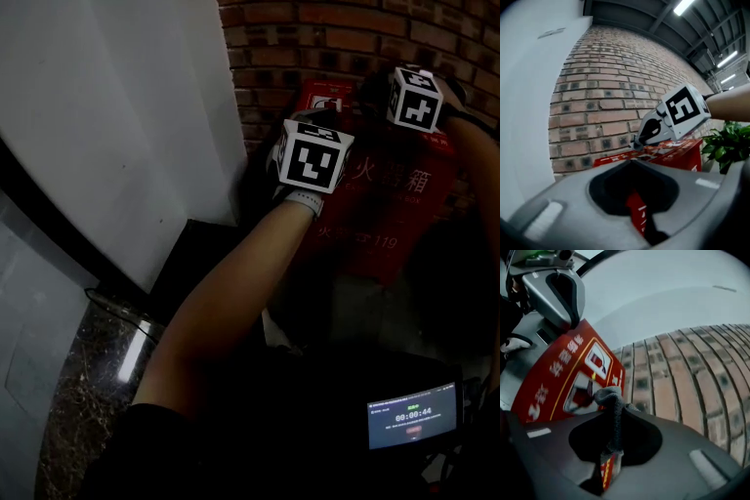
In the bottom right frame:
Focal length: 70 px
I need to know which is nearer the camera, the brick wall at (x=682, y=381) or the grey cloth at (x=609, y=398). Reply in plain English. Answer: The brick wall at (x=682, y=381) and the grey cloth at (x=609, y=398) differ in depth, and the closer of them is the grey cloth.
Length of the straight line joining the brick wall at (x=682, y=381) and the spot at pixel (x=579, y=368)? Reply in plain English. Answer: The actual distance between the brick wall at (x=682, y=381) and the spot at pixel (x=579, y=368) is close to 23.4 centimetres.
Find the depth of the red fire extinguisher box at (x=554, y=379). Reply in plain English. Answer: The red fire extinguisher box at (x=554, y=379) lies at roughly 6.7 centimetres from the camera.
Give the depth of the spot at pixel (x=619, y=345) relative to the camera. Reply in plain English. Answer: The spot at pixel (x=619, y=345) sits 40.0 centimetres from the camera.
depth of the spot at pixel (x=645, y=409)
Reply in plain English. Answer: From the lens, the spot at pixel (x=645, y=409) is about 17.4 centimetres away.
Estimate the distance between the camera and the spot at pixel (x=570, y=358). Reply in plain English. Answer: The distance between the lens and the spot at pixel (x=570, y=358) is 9.1 centimetres.
